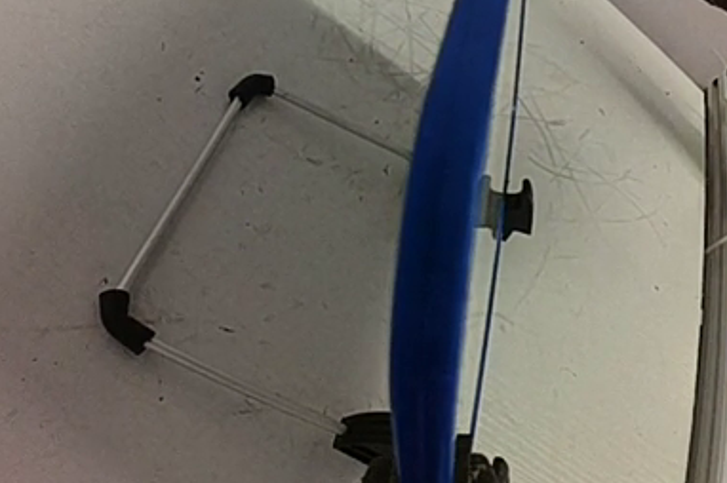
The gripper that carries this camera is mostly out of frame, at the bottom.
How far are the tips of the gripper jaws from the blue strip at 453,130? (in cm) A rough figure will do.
7
